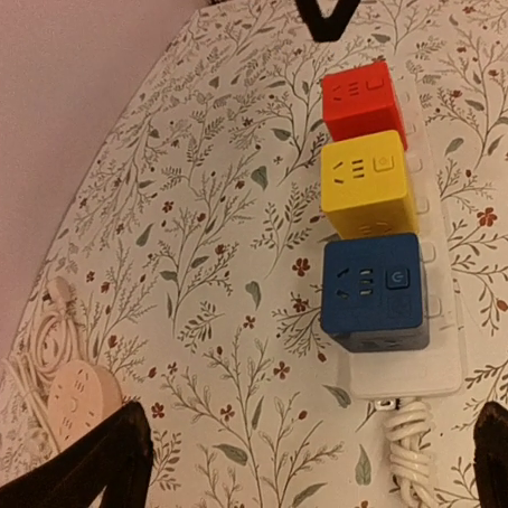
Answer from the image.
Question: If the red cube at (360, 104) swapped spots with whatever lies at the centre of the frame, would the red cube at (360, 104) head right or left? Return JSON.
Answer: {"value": "left"}

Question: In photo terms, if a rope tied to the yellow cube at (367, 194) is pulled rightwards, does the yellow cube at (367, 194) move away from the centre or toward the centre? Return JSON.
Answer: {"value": "away from the centre"}

